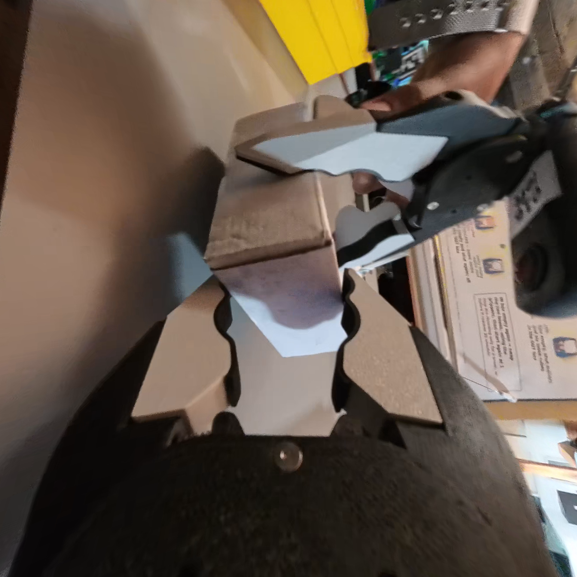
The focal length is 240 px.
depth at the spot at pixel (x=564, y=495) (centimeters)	464.9
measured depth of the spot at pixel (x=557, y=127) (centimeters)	12.6
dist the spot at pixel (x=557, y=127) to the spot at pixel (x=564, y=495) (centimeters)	797.1
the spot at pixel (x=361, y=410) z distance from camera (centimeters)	6.9
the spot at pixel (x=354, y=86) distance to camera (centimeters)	81.2
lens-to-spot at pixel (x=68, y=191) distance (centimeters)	11.0
